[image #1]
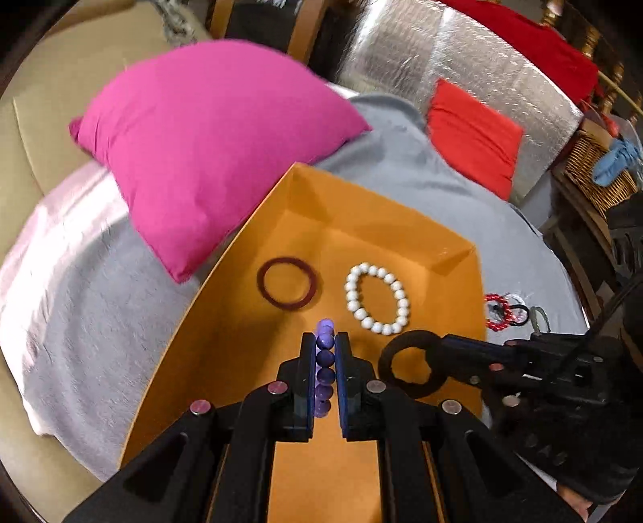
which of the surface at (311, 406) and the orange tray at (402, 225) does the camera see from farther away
Farther: the orange tray at (402, 225)
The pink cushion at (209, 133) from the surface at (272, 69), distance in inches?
Estimated: 7.0 inches.
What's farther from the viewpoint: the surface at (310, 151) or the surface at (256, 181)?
The surface at (310, 151) lies farther out.
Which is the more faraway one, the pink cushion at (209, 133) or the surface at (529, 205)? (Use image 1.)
The surface at (529, 205), it's more distant.
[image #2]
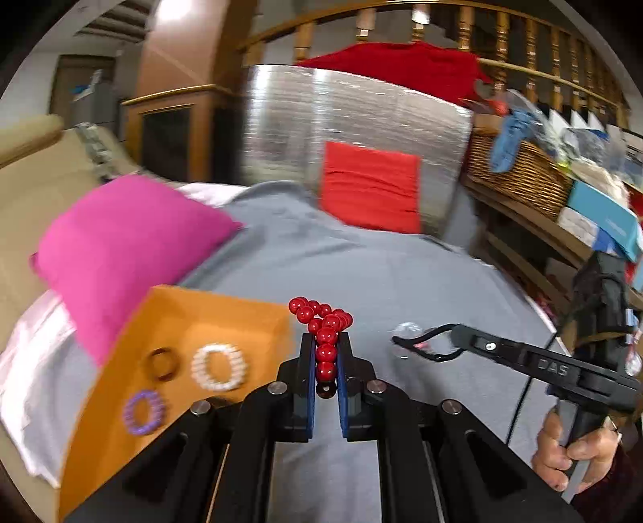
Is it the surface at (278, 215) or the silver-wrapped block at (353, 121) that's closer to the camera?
The surface at (278, 215) is closer to the camera.
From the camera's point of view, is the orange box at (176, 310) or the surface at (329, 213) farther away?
I'd go with the surface at (329, 213).
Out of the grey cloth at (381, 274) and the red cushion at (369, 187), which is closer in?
Going with the grey cloth.
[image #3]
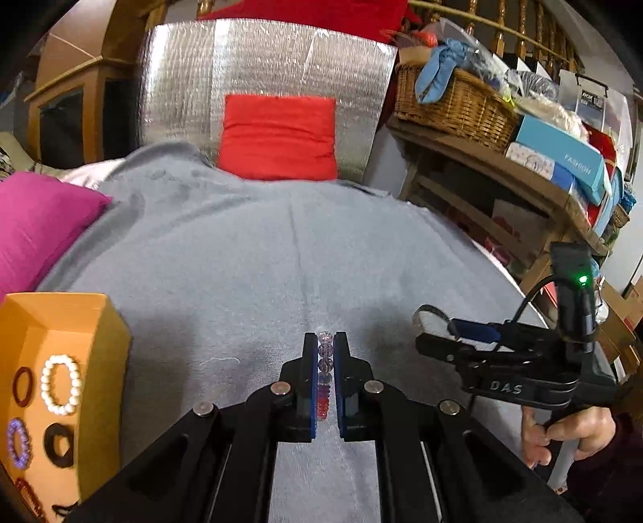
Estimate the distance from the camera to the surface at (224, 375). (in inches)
Around 7.7 inches.
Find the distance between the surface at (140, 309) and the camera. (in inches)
Around 8.9 inches.
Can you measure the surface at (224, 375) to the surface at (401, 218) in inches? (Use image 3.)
Roughly 19.6 inches in a straight line.
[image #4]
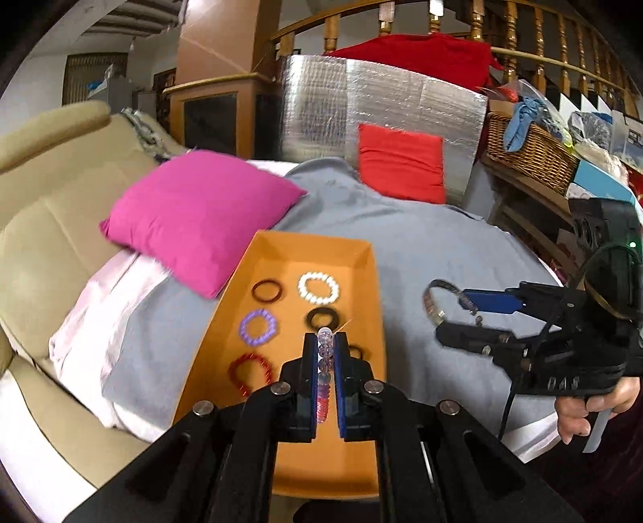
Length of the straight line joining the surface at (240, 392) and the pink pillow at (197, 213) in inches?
roughly 11.7 inches
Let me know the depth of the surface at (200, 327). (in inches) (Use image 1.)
Around 5.6 inches.
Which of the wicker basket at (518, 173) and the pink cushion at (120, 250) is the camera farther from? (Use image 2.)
The wicker basket.
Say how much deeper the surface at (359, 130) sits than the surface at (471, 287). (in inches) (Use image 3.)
About 19.2 inches further away.
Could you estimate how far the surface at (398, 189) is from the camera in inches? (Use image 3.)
The surface at (398, 189) sits about 43.8 inches away.
